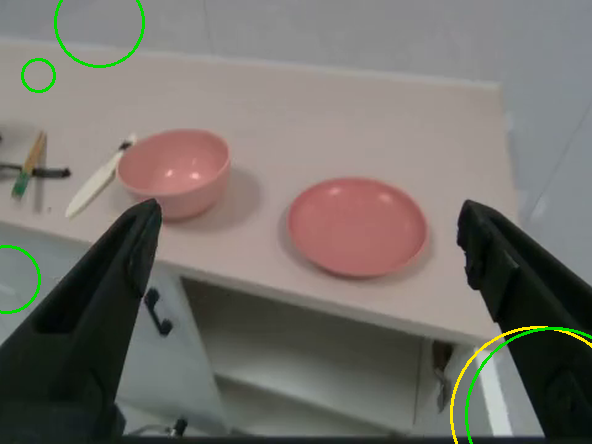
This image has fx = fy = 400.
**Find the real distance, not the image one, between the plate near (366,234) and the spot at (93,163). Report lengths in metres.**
0.443 metres

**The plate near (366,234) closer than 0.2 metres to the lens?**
No

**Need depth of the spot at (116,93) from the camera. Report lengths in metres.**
0.797 metres

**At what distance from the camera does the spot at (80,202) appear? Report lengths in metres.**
0.554 metres

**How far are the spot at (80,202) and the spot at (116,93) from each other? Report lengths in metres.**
0.342 metres

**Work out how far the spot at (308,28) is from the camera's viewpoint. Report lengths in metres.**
0.824 metres

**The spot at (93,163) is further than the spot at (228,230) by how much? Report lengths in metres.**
0.111 metres

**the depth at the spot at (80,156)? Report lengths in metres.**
0.644 metres

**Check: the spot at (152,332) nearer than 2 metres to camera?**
Yes

